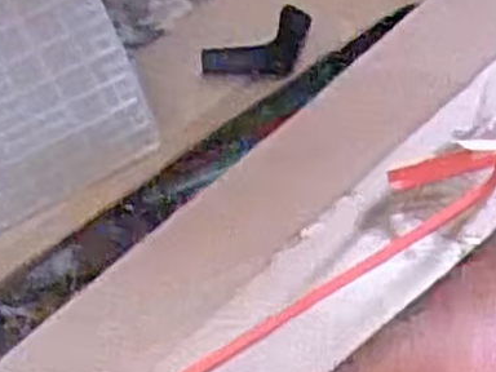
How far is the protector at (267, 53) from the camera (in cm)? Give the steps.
Opposite edges: (204, 76), (311, 18)
Physical size ≈ 9.1 cm
Apparent size = sqrt((311 - 204)^2 + (76 - 18)^2) = 122 px
Focal length ≈ 890 px
Depth = focal length * physical size / apparent size = 890 * 9.1 / 122 = 66.4 cm
